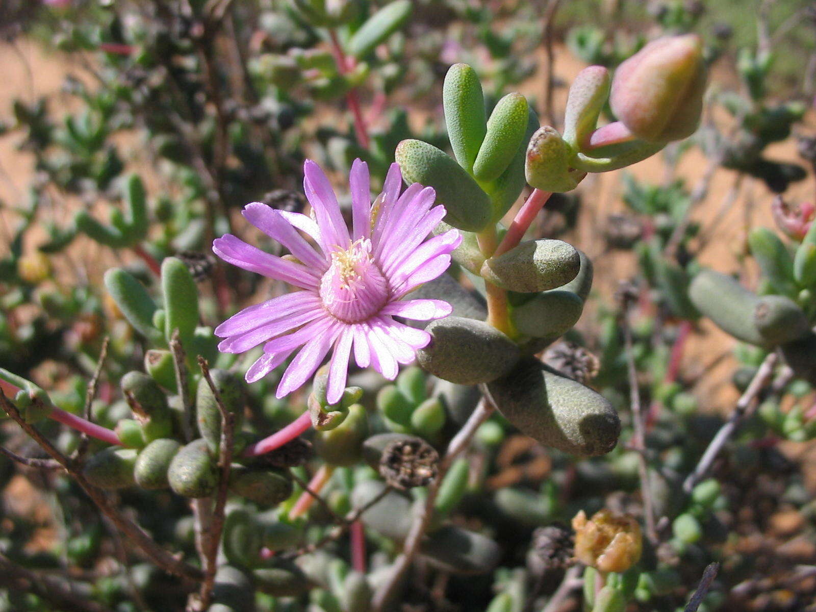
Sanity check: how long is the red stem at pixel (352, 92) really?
27mm
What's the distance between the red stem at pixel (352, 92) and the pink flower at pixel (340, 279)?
98mm
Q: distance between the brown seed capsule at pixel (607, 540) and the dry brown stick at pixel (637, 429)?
28mm
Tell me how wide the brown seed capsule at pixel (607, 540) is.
8mm
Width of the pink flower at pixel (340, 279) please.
33mm
